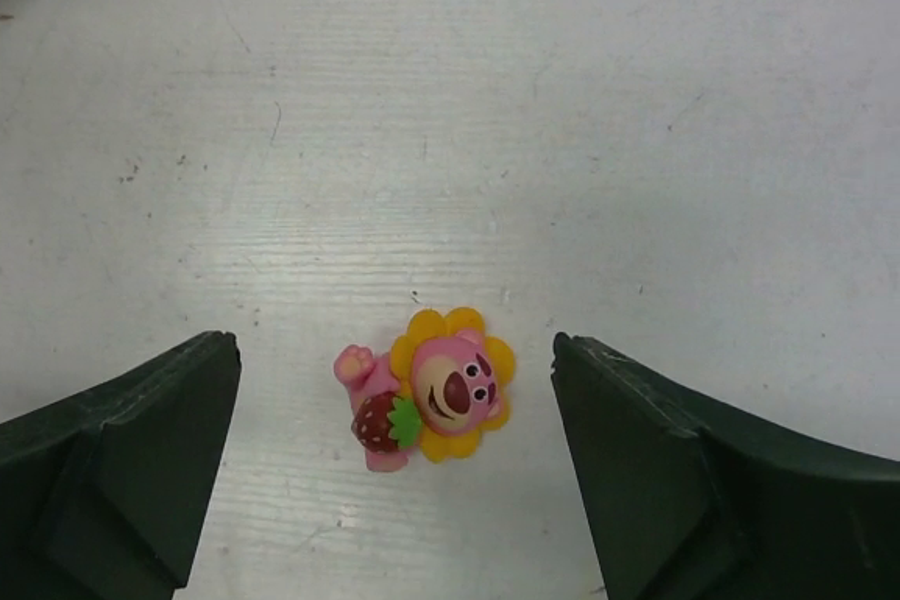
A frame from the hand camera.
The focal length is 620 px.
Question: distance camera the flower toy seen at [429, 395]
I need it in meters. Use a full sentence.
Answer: Along the camera's viewing axis, the flower toy seen at [429, 395] is 0.218 m out.

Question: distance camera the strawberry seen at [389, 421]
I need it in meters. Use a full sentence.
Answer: Along the camera's viewing axis, the strawberry seen at [389, 421] is 0.214 m out.

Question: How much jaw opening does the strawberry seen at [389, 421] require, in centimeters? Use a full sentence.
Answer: The true width of the strawberry seen at [389, 421] is 2.3 cm.

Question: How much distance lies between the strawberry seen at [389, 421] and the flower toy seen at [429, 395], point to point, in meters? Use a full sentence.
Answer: The strawberry seen at [389, 421] and the flower toy seen at [429, 395] are 0.017 m apart.

